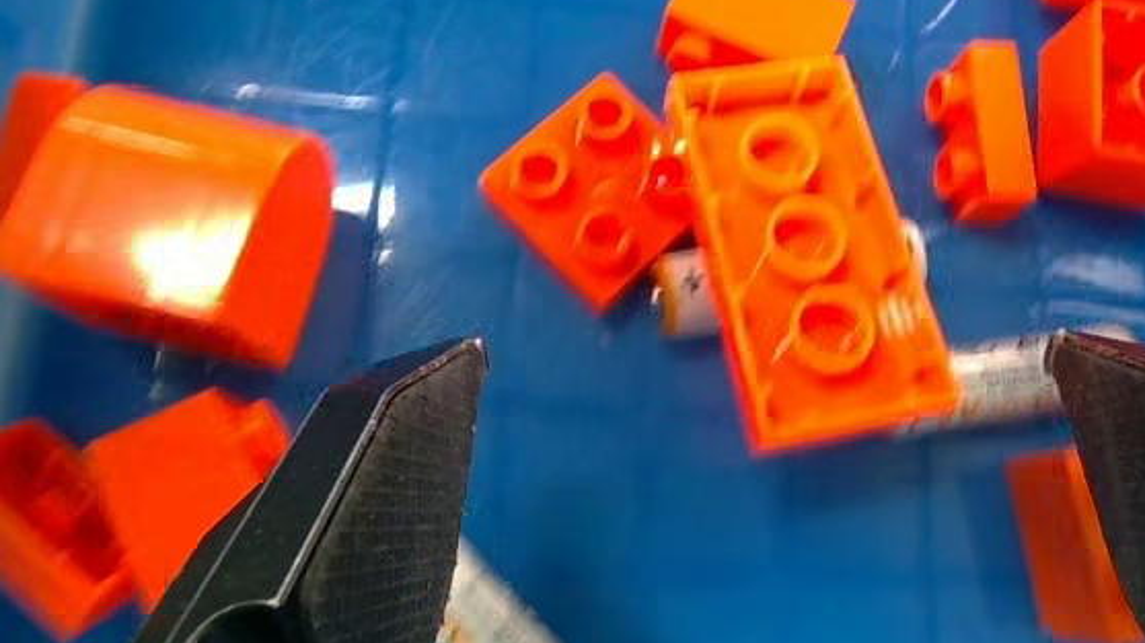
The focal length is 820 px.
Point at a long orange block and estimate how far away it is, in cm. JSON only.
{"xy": [983, 175], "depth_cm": 14.6}
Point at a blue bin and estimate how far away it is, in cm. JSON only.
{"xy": [810, 621], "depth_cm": 13.6}
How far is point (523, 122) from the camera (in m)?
0.15
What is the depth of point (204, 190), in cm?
10.8
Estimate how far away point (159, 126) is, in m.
0.11
